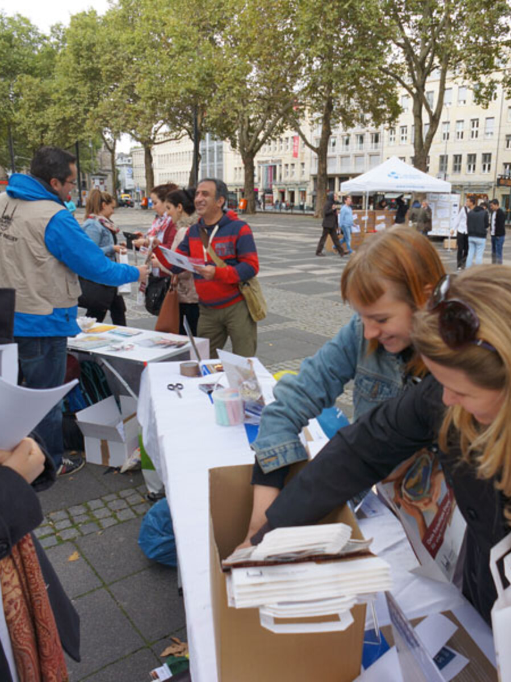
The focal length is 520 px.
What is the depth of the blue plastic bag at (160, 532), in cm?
260.9
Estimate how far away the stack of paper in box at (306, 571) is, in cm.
87.3
